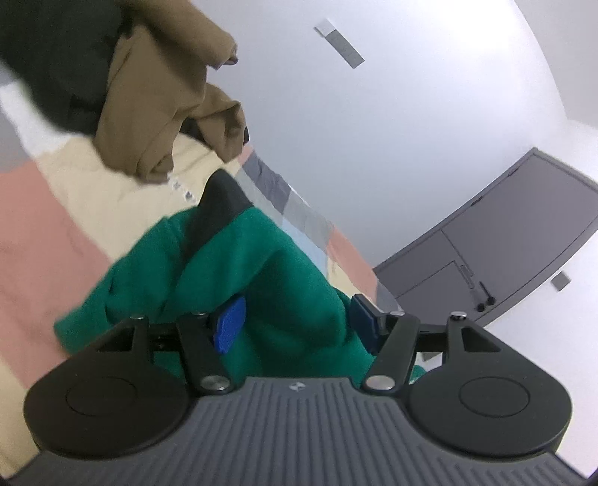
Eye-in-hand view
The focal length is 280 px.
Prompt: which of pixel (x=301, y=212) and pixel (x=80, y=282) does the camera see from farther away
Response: Pixel (x=301, y=212) sits farther back.

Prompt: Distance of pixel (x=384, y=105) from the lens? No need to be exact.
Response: Close to 1.5 m.

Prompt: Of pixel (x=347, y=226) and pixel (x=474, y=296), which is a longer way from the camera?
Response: I'd go with pixel (x=347, y=226).

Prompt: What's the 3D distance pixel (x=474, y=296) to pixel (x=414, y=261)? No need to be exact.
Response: 0.6 m

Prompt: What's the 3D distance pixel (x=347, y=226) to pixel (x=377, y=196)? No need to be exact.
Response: That's roughly 0.3 m.

